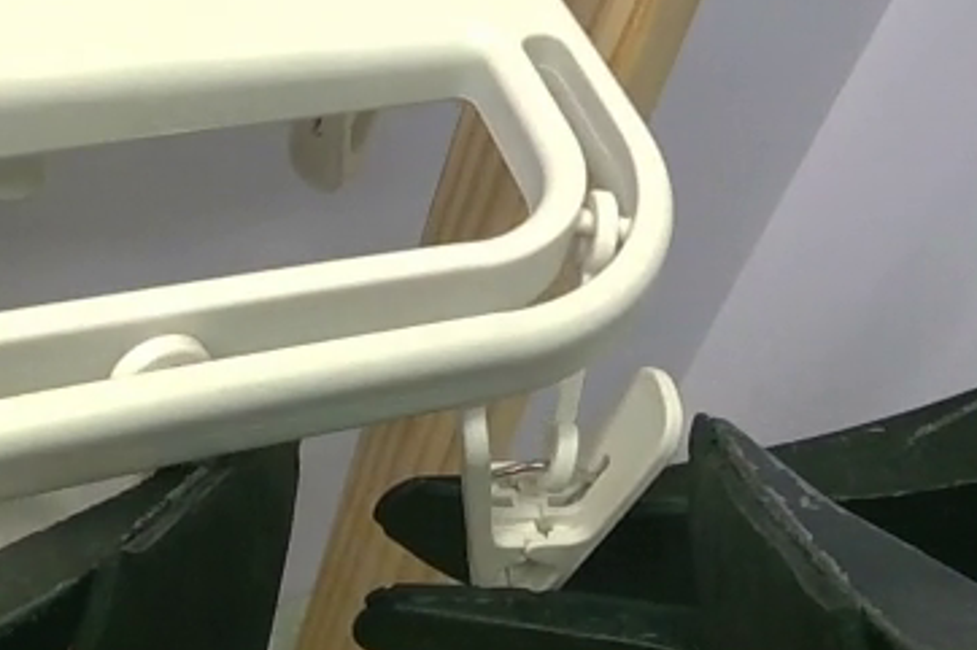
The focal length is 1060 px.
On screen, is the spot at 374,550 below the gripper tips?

yes

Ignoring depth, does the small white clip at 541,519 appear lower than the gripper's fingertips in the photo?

yes

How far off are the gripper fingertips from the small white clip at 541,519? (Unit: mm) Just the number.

23

